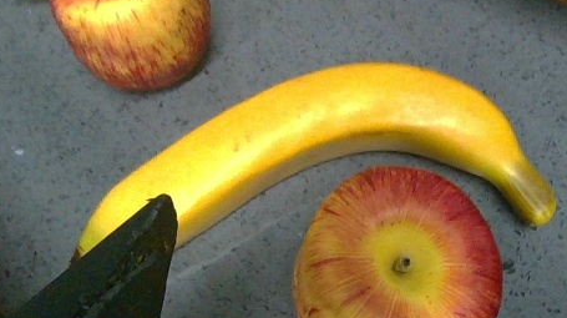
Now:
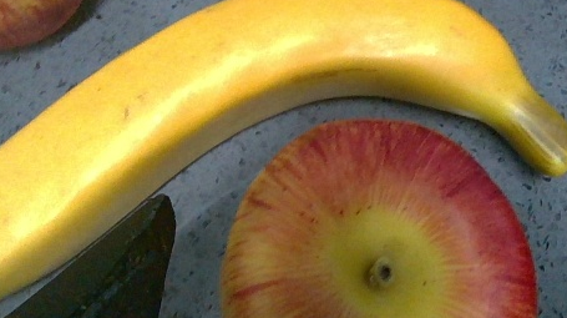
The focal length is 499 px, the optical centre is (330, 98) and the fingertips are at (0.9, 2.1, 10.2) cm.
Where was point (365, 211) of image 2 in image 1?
[397, 224]
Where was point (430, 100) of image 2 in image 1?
[448, 159]
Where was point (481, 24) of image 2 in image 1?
[491, 107]
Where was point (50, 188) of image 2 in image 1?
[182, 192]
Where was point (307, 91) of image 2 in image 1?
[359, 144]
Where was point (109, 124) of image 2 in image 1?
[224, 152]
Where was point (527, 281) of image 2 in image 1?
[496, 278]
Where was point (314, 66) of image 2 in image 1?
[367, 126]
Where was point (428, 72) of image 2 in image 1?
[448, 139]
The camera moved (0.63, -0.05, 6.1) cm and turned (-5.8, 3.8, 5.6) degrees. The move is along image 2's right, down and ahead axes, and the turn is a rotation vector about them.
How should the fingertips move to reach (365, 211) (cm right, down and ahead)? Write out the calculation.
Same point in image 1: (397, 224)
Lens distortion: small
With the camera's turn undone = (397, 224) rotated by (5.8, -3.8, -5.6) degrees = (372, 165)
Parallax in y = 165 - 211 = -46 px
Pixels from centre = 165 - 98 = 67 px
Depth = (focal length × move down - pixels from centre × move ahead) / parallax = (499 × (-0.05) - 67 × 6.1) / (-46) = (-24.95 - 408.7) / (-46) = -433.65 / (-46) = 9.4 cm
Right of the camera = (x - centre x) × depth / focal length = (365 - 330) × 9.4 / 499 = 0.7 cm
Down from the camera = (y - centre y) × depth / focal length = (211 - 98) × 9.4 / 499 = 2.1 cm
Offset = (right, down, depth) - fingertips = (0.7, 2.1, 9.4) - (0.9, 2.1, 10.2) = (-0.2, 0.0, -0.8) cm
Would the fingertips close on that exact spot? yes
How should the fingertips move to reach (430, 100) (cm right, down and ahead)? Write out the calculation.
Same point in image 1: (448, 159)
Lens distortion: small
With the camera's turn undone = (448, 159) rotated by (5.8, -3.8, -5.6) degrees = (416, 98)
Parallax in x = 416 - 430 = -14 px
Pixels from centre = 416 - 330 = 86 px
Depth = (focal length × move right - pixels from centre × move ahead) / parallax = (499 × 0.63 - 86 × 6.1) / (-14) = (314.37 - 524.6) / (-14) = -210.23 / (-14) = 15.0 cm
Right of the camera = (x - centre x) × depth / focal length = (430 - 330) × 15.0 / 499 = 3.0 cm
Down from the camera = (y - centre y) × depth / focal length = (100 - 98) × 15.0 / 499 = 0.1 cm
Offset = (right, down, depth) - fingertips = (3.0, 0.1, 15.0) - (0.9, 2.1, 10.2) = (2.1, -2.0, 4.8) cm
Would the fingertips close on that exact spot? no
